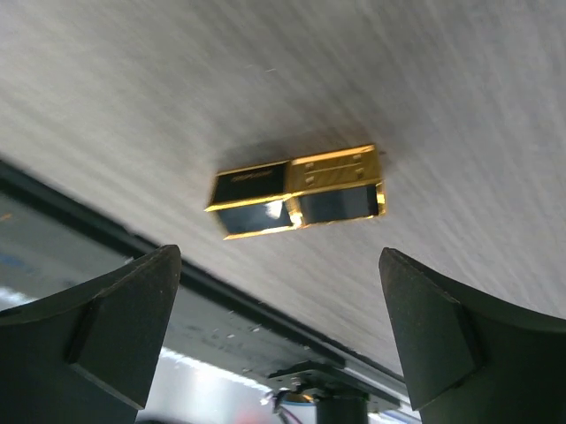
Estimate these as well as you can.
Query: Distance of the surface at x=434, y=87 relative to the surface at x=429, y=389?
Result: 10.2 centimeters.
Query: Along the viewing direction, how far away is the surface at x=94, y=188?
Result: 17.4 centimeters.
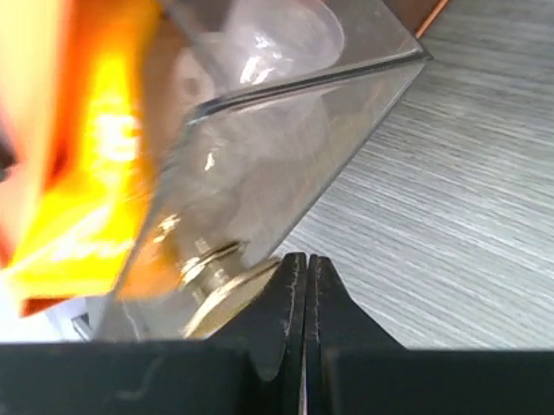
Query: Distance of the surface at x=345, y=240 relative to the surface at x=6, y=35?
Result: 18.8 centimeters.
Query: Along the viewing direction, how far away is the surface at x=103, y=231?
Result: 13.9 centimeters.
